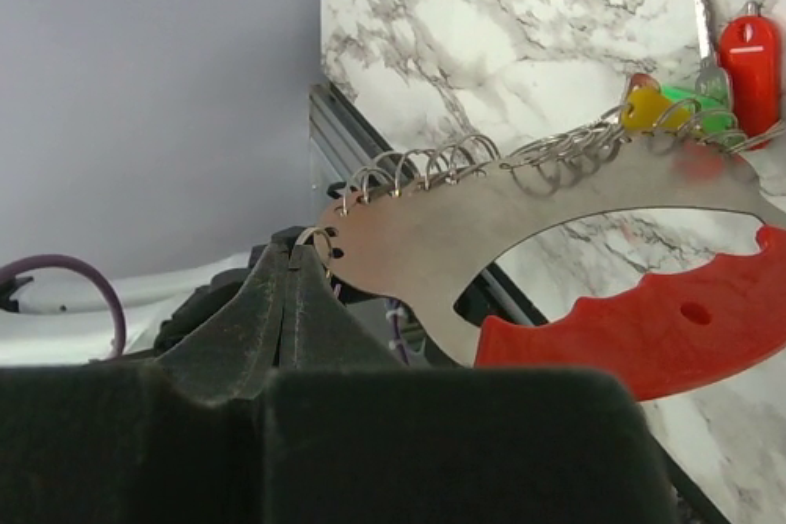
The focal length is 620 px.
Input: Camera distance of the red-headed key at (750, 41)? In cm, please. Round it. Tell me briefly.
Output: The distance from the camera to the red-headed key at (750, 41) is 22 cm.
